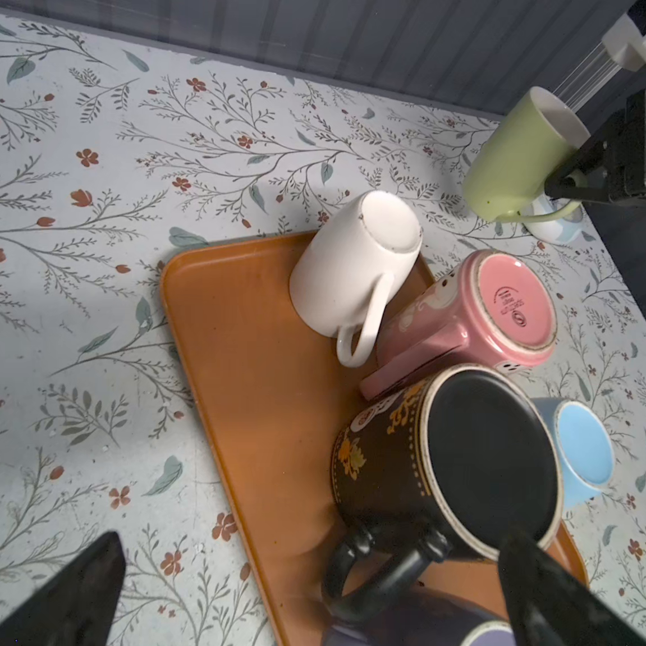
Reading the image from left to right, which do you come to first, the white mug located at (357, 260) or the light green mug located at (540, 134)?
The white mug

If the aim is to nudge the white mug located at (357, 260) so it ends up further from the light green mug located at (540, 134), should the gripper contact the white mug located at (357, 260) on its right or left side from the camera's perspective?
Right

